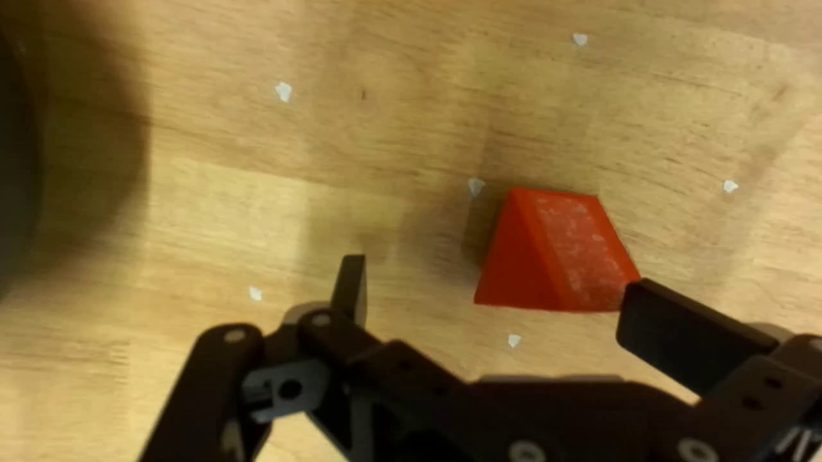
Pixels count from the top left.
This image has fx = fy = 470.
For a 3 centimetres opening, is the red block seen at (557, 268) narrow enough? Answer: no
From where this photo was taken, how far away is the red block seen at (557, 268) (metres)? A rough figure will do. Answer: 0.15 metres
